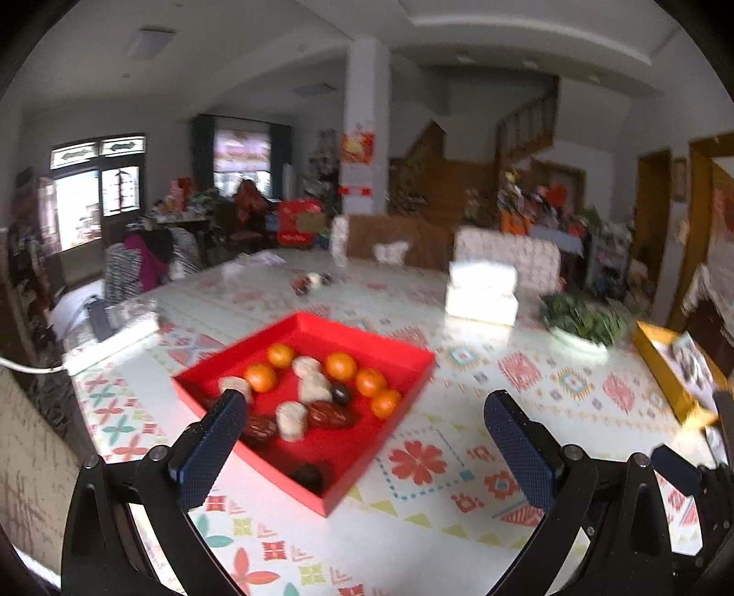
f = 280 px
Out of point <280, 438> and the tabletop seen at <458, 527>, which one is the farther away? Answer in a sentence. From the camera's viewpoint, the farther of point <280, 438> and the tabletop seen at <458, 527> is point <280, 438>.
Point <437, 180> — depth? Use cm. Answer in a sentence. Point <437, 180> is at a depth of 387 cm.
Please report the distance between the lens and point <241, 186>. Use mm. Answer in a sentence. Seen from the camera, point <241, 186> lies at a depth of 3253 mm.
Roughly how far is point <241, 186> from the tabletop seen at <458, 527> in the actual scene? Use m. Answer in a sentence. The segment joining point <241, 186> and the tabletop seen at <458, 527> has a length of 3.98 m.
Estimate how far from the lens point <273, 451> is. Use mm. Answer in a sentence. The range from the camera to point <273, 451> is 234 mm.
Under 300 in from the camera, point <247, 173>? yes
